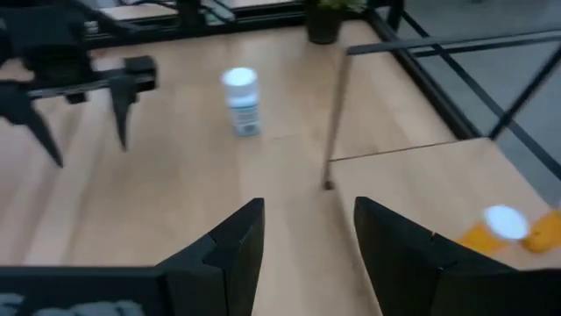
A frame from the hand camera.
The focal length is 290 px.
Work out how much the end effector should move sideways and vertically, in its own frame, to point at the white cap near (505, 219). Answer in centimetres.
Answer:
Go 14.6 centimetres right and 5.3 centimetres down.
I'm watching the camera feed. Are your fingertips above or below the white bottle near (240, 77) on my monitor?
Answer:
The fingertips appear below the white bottle near (240, 77) in the photo.
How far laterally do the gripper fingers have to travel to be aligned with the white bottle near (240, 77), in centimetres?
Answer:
From here, 6.2 centimetres left.
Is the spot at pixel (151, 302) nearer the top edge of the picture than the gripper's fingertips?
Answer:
No.
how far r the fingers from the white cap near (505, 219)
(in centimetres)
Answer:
It measures 17.3 centimetres.
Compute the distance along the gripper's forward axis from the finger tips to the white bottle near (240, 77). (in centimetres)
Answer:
26.7 centimetres in the pointing direction.
